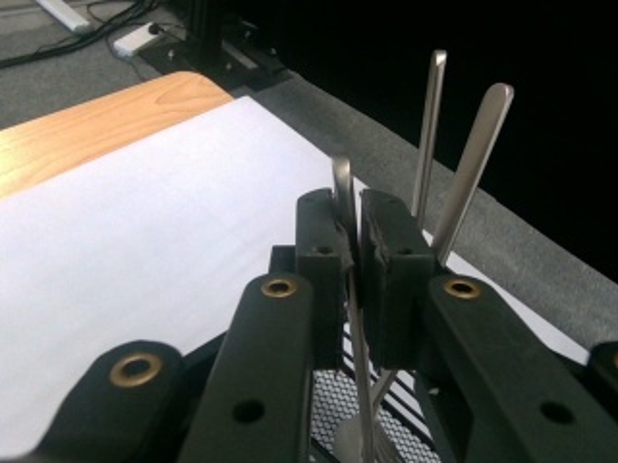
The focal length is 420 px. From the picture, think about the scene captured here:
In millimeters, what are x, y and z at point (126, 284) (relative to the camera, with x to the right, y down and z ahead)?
(-108, 31, 250)

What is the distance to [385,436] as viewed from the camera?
20.0 centimetres

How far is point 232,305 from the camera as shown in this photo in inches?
10.18

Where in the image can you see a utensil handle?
[342, 184]

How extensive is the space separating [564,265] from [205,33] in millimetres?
1404

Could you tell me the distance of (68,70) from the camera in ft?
4.33

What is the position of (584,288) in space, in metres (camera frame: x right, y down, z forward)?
(0.864, 0.179, 1.286)

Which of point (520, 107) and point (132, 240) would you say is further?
point (520, 107)

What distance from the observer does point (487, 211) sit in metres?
1.40

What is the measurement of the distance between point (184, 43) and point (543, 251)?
56.08 inches

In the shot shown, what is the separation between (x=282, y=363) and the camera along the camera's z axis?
0.191 feet

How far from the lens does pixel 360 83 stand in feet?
4.21

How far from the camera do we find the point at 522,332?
6.3 centimetres

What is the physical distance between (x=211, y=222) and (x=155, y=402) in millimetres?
247

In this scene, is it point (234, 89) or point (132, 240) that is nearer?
point (132, 240)

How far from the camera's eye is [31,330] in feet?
0.72

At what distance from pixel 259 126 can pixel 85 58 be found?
1.30 meters

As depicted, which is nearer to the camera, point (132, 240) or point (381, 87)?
point (132, 240)
